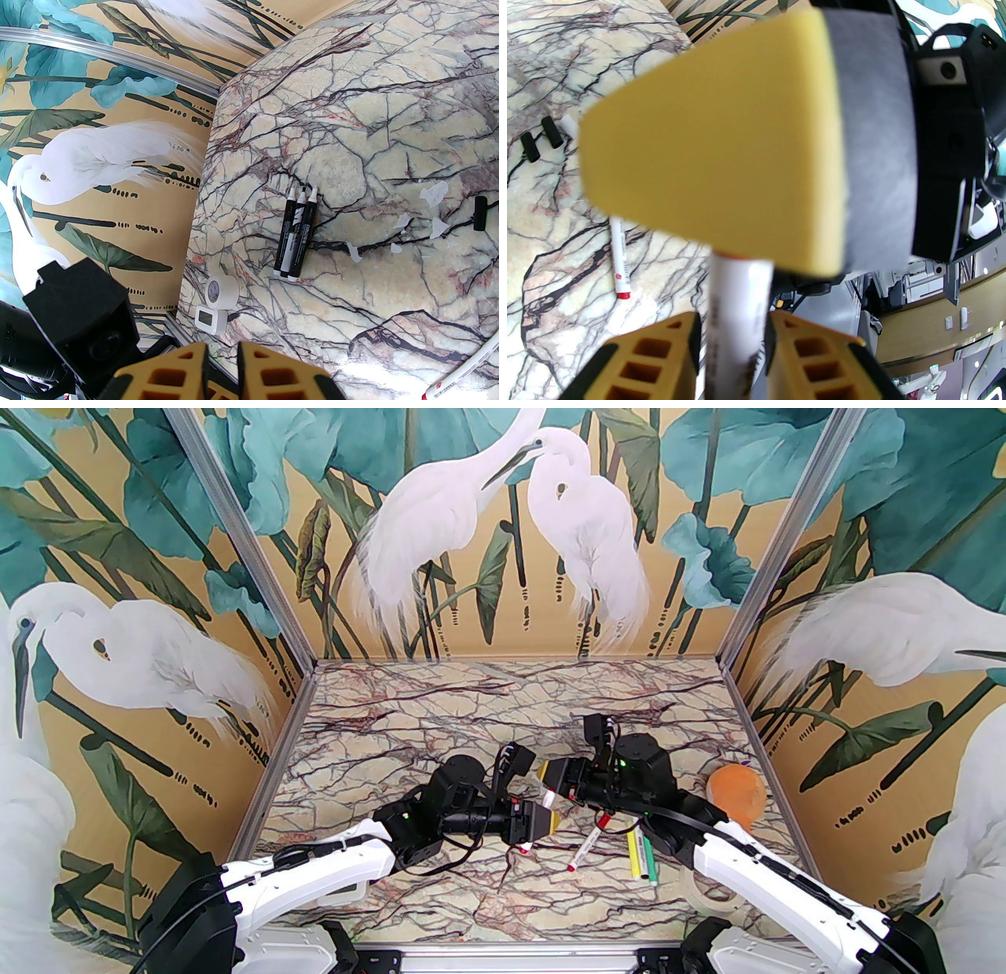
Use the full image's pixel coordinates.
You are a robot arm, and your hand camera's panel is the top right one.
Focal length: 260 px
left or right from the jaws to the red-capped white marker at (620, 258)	Left
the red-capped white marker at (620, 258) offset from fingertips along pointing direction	0.129 m
